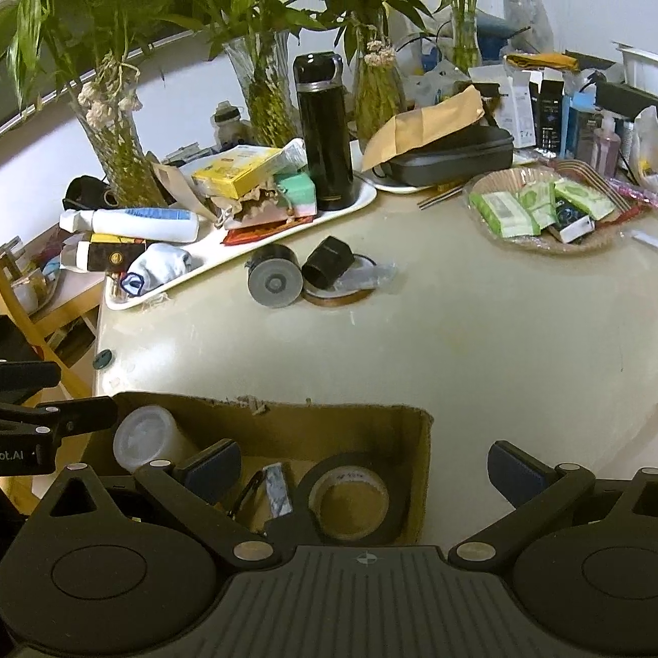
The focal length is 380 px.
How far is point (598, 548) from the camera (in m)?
0.053
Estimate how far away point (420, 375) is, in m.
0.324
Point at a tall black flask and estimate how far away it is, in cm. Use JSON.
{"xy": [319, 72], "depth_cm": 38.1}
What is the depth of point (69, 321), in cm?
67.6
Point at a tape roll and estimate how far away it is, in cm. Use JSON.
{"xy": [274, 273], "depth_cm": 37.4}
